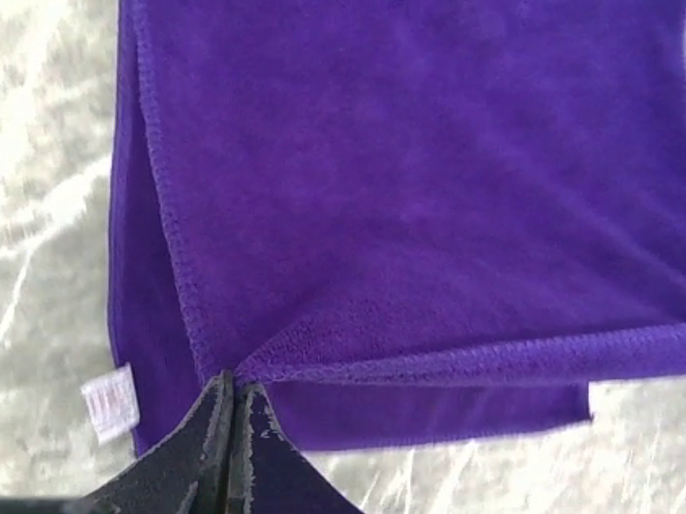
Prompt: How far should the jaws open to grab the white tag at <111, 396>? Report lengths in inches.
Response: 0.8 inches

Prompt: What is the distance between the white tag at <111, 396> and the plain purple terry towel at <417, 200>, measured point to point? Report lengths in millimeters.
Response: 164 millimeters

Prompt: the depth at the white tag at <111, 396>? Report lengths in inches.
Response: 10.8 inches

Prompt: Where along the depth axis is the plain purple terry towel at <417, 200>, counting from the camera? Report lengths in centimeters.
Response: 29.2 centimeters

